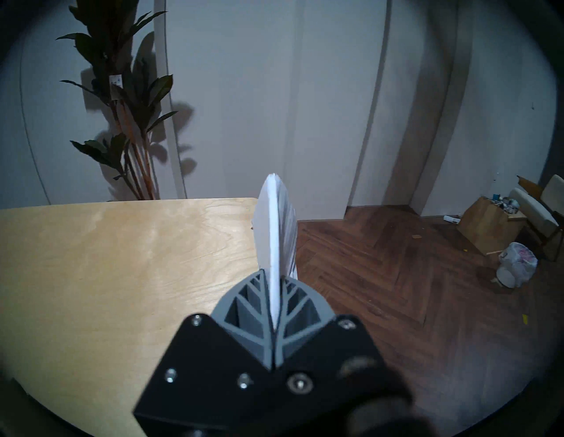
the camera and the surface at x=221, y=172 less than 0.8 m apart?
No
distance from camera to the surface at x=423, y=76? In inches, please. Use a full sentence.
From the viewpoint of this photo, the surface at x=423, y=76 is 54.5 in away.
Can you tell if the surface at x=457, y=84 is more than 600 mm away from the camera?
Yes
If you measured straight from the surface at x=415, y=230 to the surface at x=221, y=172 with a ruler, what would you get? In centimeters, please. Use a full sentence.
Between the surface at x=415, y=230 and the surface at x=221, y=172, the distance is 164.1 cm.
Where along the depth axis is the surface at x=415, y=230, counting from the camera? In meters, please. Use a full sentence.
The range from the camera to the surface at x=415, y=230 is 1.694 m.
